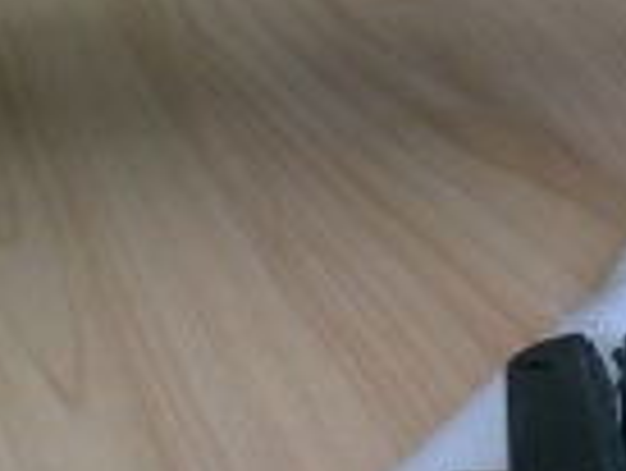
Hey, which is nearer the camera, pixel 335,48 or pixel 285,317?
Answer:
pixel 285,317
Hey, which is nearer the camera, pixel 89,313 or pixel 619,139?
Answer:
pixel 89,313
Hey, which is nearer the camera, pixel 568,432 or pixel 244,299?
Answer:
pixel 568,432
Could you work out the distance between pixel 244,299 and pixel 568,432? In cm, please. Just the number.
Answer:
15.4
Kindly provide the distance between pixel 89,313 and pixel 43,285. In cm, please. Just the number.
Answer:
1.3
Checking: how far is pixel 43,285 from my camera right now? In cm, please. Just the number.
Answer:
23.5
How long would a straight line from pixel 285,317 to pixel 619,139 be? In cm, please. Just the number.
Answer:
10.8
